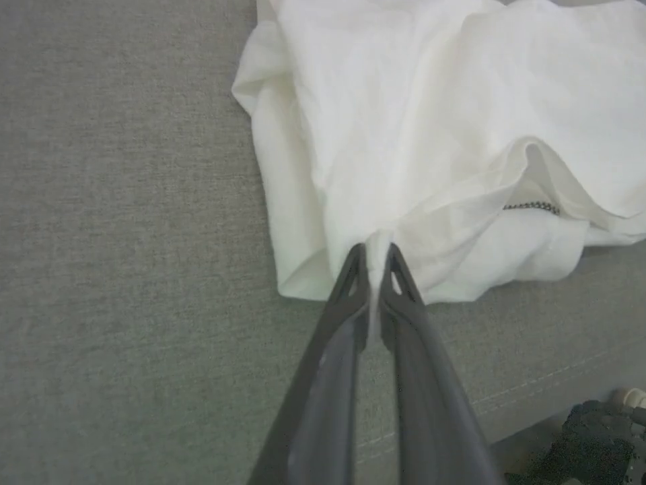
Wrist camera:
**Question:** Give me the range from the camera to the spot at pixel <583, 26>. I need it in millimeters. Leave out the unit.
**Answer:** 228

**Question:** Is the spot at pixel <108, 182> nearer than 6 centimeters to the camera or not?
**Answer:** No.

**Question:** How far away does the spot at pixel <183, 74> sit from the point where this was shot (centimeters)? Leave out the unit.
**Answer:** 17.2

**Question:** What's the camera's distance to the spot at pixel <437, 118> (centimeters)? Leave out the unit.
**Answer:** 16.5

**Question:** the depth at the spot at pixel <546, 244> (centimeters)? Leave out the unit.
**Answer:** 16.3

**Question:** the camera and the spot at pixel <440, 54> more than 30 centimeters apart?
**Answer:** No.

